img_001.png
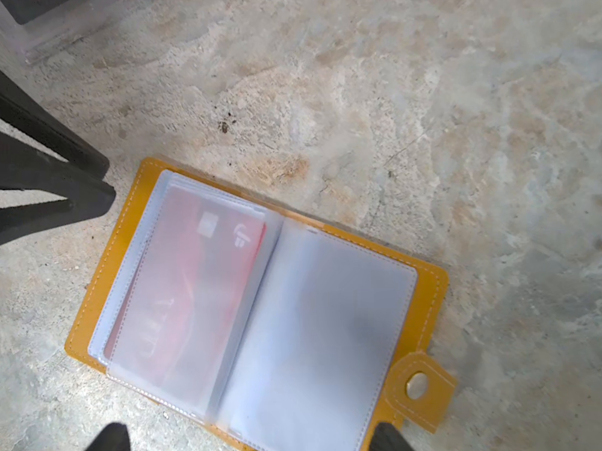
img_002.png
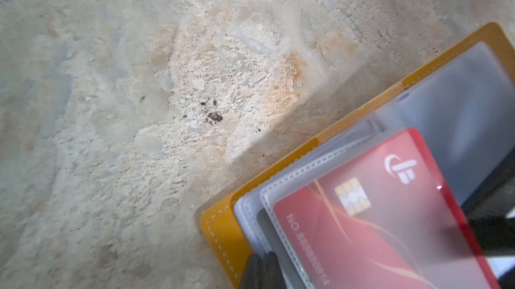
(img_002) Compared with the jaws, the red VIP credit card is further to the right in the image.
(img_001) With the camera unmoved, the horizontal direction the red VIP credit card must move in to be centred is right.
